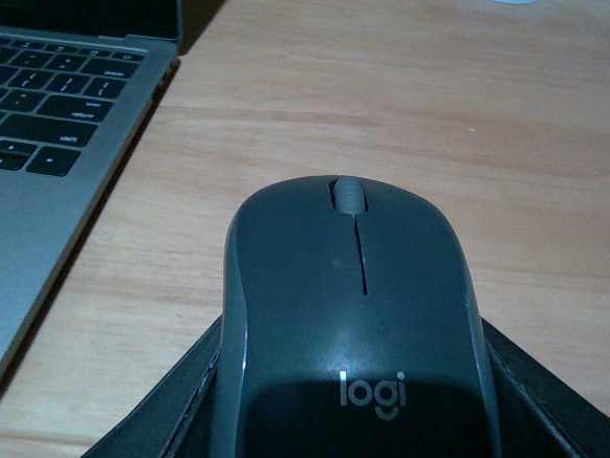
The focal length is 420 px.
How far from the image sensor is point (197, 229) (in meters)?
0.184

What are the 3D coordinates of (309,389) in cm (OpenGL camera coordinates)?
(0.1, -2.7, -7.0)

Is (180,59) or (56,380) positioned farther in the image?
(180,59)

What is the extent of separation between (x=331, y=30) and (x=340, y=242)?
29.5cm

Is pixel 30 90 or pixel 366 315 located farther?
pixel 30 90

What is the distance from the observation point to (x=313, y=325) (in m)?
0.076

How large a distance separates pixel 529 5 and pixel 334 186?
16.86 inches

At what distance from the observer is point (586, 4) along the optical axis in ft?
1.385

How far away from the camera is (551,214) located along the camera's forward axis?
0.687ft

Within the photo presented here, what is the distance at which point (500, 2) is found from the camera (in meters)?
0.408

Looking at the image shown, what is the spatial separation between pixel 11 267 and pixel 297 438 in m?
0.129

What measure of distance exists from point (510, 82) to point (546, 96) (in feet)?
0.088

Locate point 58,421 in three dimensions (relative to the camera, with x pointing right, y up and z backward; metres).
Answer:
(-0.075, -0.059, -0.127)

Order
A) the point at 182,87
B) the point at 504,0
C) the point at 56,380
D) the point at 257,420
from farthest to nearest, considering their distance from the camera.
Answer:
the point at 504,0, the point at 182,87, the point at 56,380, the point at 257,420

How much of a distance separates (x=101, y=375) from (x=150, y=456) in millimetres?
91

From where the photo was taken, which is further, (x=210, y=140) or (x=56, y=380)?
(x=210, y=140)

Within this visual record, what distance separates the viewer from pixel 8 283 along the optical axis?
0.141m

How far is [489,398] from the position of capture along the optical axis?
0.245ft

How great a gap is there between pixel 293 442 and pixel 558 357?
13.2 cm

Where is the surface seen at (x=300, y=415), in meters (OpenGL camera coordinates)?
(-0.001, -0.031, -0.068)

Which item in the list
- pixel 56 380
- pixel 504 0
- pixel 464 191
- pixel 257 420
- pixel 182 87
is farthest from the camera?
pixel 504 0

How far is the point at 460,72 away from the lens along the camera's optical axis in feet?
0.998

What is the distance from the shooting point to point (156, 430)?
0.063m
